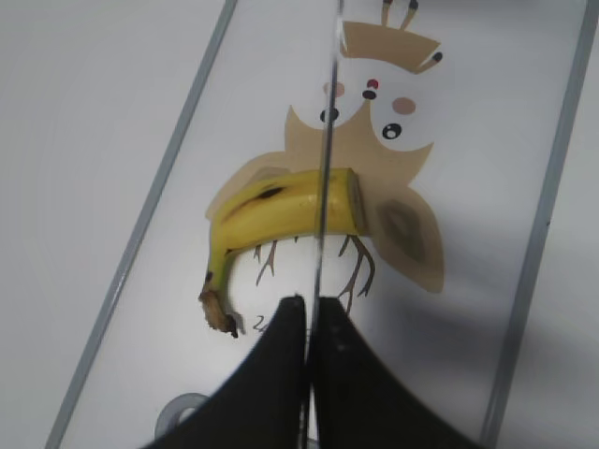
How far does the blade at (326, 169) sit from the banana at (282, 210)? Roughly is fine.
Roughly 4 cm
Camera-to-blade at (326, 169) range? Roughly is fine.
Roughly 26 cm
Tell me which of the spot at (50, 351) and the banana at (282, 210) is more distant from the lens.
The spot at (50, 351)
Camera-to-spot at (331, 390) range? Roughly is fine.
Roughly 8 cm
